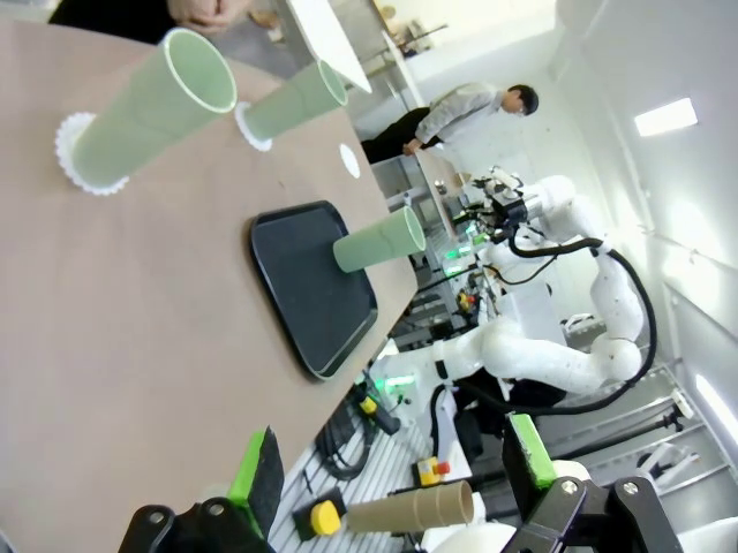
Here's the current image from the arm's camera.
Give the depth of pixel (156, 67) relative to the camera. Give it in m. 0.261 meters.
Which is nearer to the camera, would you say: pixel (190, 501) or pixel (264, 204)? Pixel (190, 501).
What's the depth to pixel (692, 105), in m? 2.015 meters.
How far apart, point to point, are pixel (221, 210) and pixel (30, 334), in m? 0.318 meters.
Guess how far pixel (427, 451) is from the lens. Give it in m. 1.281 meters.
